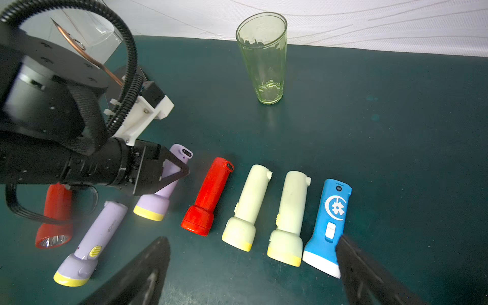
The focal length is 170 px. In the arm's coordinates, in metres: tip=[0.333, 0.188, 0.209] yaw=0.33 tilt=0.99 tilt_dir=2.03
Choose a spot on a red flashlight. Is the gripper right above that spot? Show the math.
Red flashlight: at (197, 221)
Going straight down, the gripper lands at: (272, 251)
Error right in the image ≈ -0.115 m
Error up in the image ≈ 0.037 m
Image right, in the arm's axes = (cos(yaw), sin(yaw)) = (cos(0.33), sin(0.33)) = (0.946, 0.324)
Image up, in the arm's axes = (-sin(yaw), cos(yaw)) = (-0.324, 0.946)
Move = error right × image right + error up × image up = -0.115 × (0.946, 0.324) + 0.037 × (-0.324, 0.946) = (-0.121, -0.002) m
Target = tip + move = (0.333, 0.188) + (-0.121, -0.002) = (0.212, 0.186) m
Length of the move = √((-0.121)² + (-0.002)²) = 0.121 m
Lined up (within 0.02 m)? 0.121 ≥ 0.02, so no
